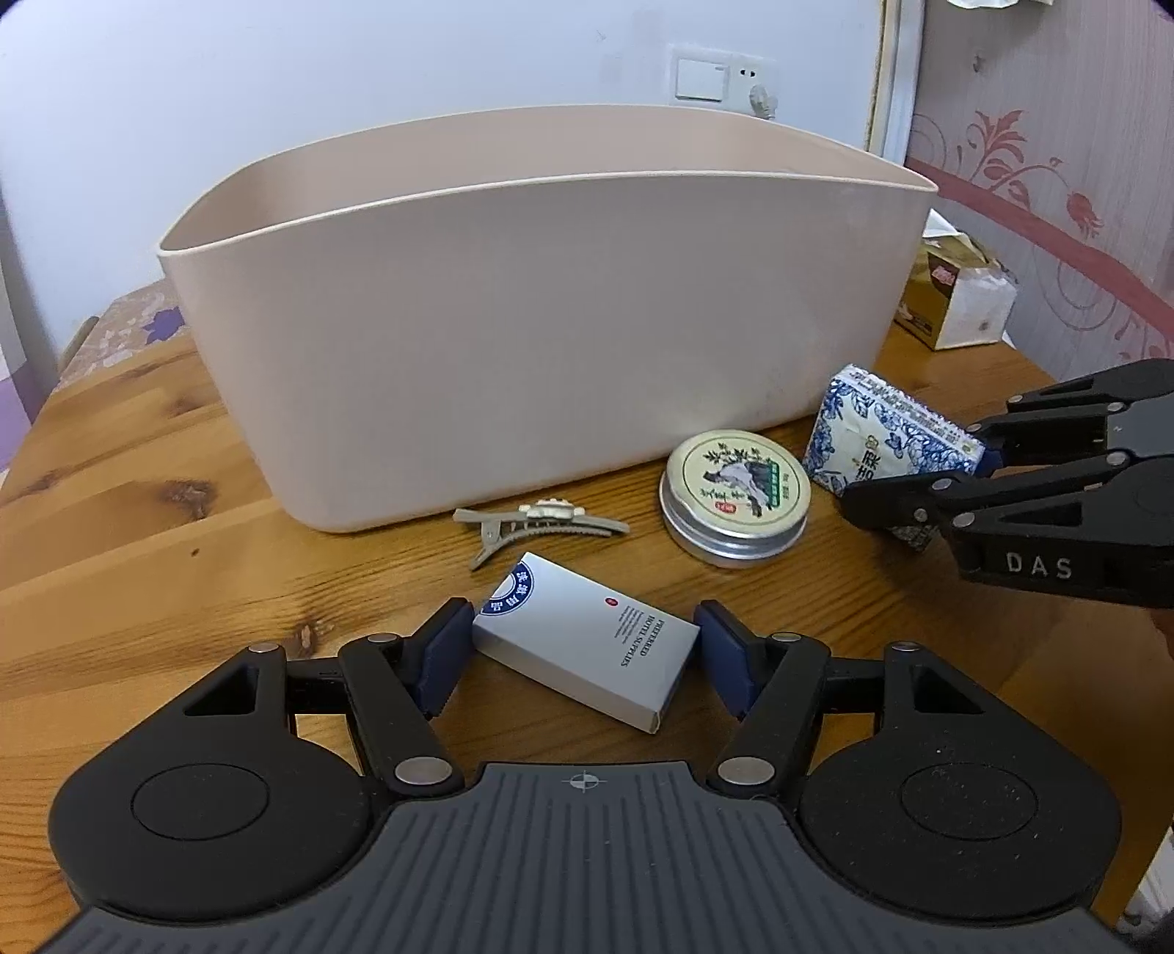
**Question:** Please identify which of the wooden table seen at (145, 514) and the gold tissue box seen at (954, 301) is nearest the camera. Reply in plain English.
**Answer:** Looking at the wooden table seen at (145, 514) and the gold tissue box seen at (954, 301), the camera sits closer to the wooden table.

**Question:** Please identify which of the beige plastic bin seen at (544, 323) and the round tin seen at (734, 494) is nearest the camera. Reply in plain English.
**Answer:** Looking at the beige plastic bin seen at (544, 323) and the round tin seen at (734, 494), the camera sits closer to the beige plastic bin.

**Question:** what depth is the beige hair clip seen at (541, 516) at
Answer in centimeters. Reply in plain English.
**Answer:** The beige hair clip seen at (541, 516) has a depth from the camera of 18.5 centimeters.

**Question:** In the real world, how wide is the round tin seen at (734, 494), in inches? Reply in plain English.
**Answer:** Measured across, the round tin seen at (734, 494) comes to 2.1 inches.

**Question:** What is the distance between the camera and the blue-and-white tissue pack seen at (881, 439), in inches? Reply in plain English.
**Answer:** The blue-and-white tissue pack seen at (881, 439) sits 7.0 inches from the camera.

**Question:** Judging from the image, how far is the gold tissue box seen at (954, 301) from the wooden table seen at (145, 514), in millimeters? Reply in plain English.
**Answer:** The vector from the gold tissue box seen at (954, 301) to the wooden table seen at (145, 514) has a length of 471 millimeters.

